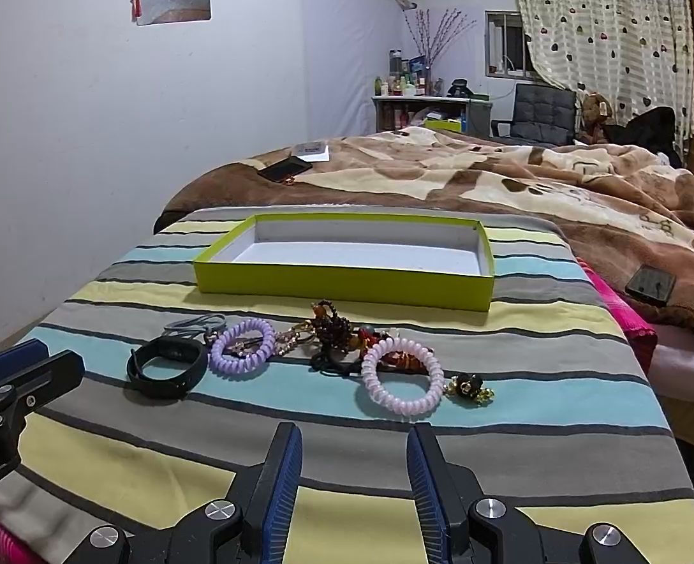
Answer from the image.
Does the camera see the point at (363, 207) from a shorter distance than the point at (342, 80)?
Yes
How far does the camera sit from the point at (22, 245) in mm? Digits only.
1153
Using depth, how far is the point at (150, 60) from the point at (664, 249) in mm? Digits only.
1901
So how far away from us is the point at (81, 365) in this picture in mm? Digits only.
158
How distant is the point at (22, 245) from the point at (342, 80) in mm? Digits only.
2064
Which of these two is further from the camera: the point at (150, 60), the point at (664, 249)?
point at (150, 60)
